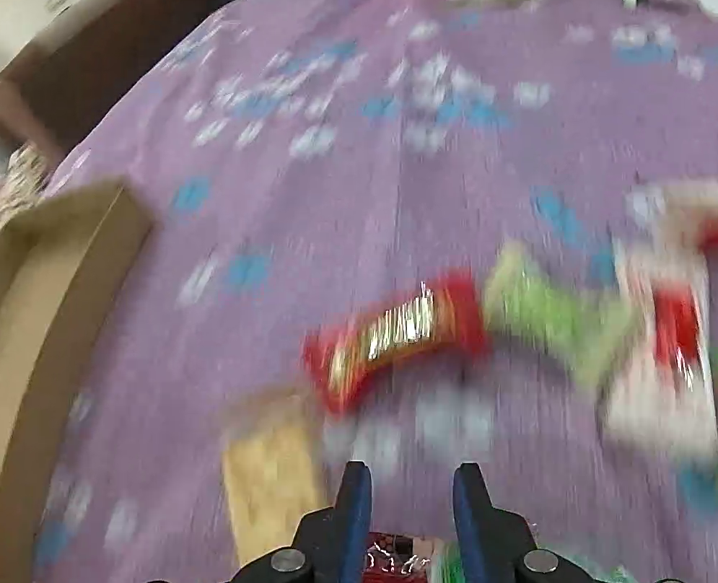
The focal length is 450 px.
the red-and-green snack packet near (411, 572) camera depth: 11 centimeters
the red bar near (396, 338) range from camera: 15 centimeters
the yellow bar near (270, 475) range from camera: 14 centimeters
